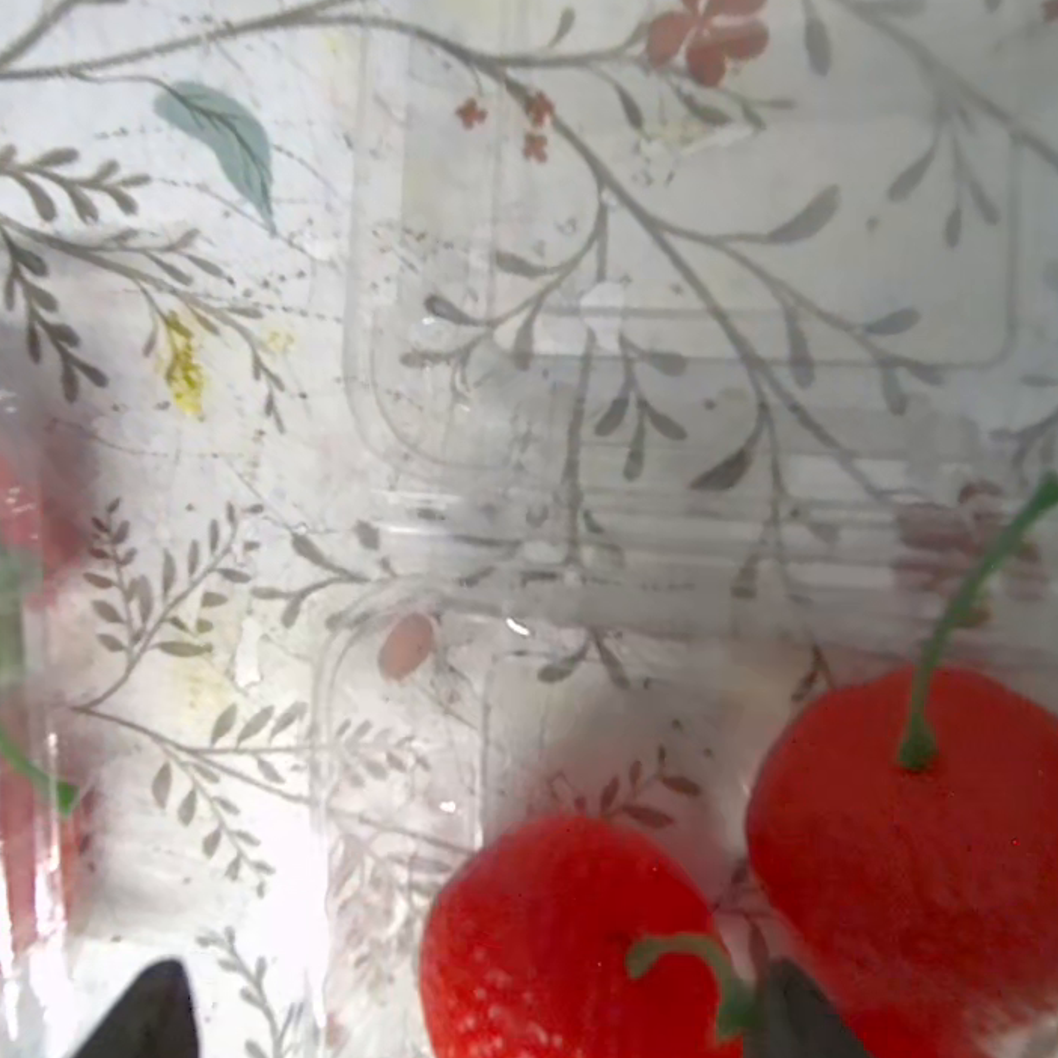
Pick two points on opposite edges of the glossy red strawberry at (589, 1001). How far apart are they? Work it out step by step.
True span ≈ 3.6 cm
Opposite edges: (427, 1028), (717, 980)
Apparent span = sqrt((717 - 427)^2 + (1028 - 980)^2) = 294 px
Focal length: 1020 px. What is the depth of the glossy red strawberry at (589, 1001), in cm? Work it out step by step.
Distance from the camera = focal length * true span / apparent span = 1020 * 3.6 / 294 = 12.5 cm
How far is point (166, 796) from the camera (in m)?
0.166
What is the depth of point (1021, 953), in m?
0.109
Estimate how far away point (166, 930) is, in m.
0.167
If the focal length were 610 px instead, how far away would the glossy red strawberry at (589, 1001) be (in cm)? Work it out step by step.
Distance from the camera = focal length * true span / apparent span = 610 * 3.6 / 294 = 7.5 cm
